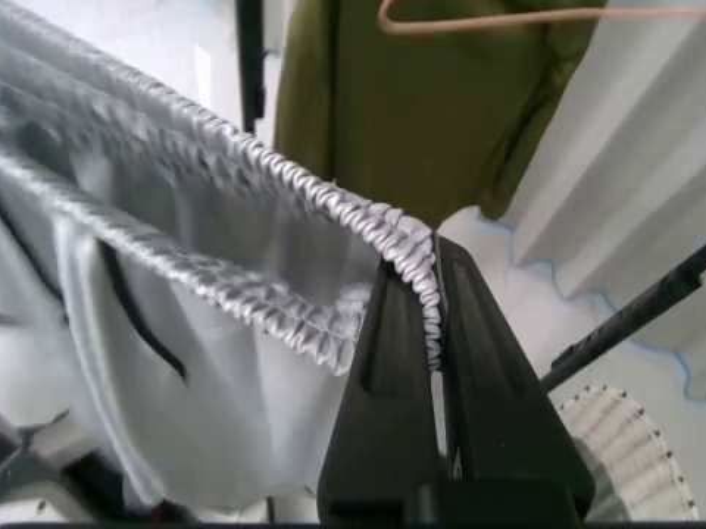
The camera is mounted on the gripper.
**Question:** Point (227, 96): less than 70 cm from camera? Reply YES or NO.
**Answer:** NO

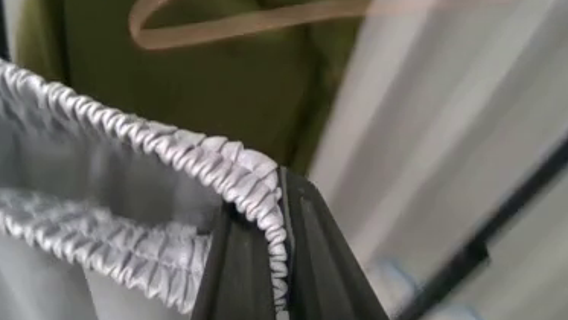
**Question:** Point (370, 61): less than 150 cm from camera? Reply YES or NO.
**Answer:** YES

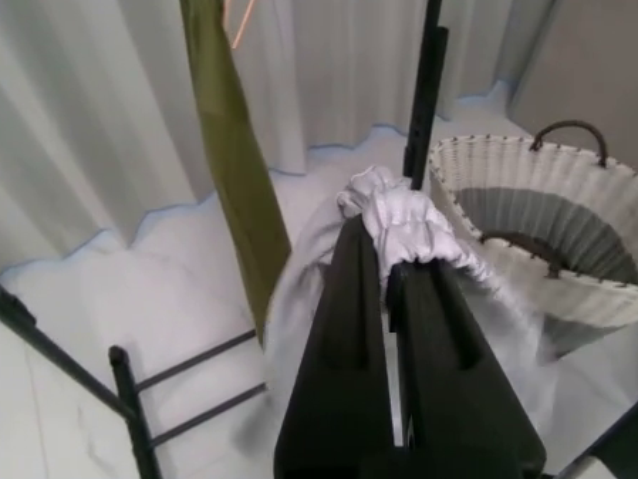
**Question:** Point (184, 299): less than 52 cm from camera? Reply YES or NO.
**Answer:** NO

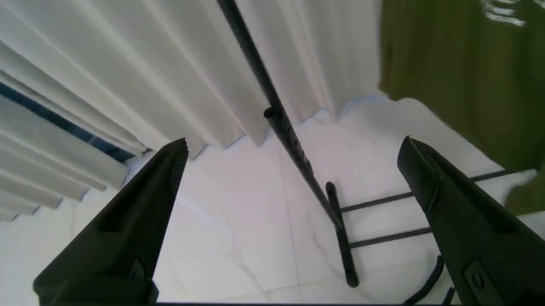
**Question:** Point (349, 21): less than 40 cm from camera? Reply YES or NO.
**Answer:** NO

